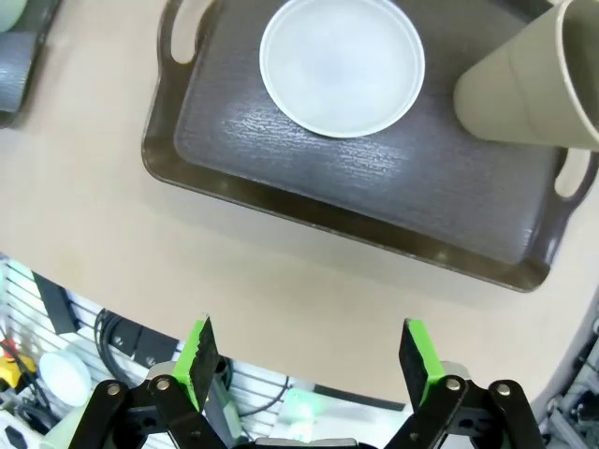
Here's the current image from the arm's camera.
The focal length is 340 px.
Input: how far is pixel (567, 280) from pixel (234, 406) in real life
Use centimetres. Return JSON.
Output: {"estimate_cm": 48.7}
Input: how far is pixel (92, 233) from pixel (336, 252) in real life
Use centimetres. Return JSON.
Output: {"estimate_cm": 24.5}
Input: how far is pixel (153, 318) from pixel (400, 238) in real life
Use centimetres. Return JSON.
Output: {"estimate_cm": 25.0}
